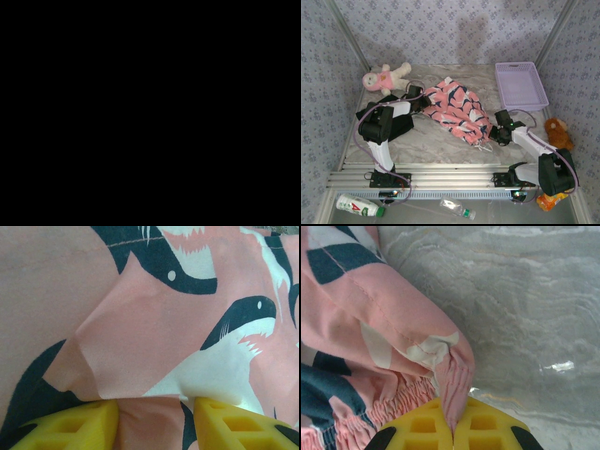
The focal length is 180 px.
Measured from the camera, the closer of the spot at pixel (319, 409) and the spot at pixel (535, 319) is the spot at pixel (535, 319).
In camera coordinates, the gathered pink waistband near (455, 380) has a depth of 79 millimetres.
The z-distance from the camera to the spot at pixel (359, 290) is 85 millimetres.
Between the spot at pixel (503, 268) and the spot at pixel (515, 422), the greater distance from the camera belongs to the spot at pixel (503, 268).
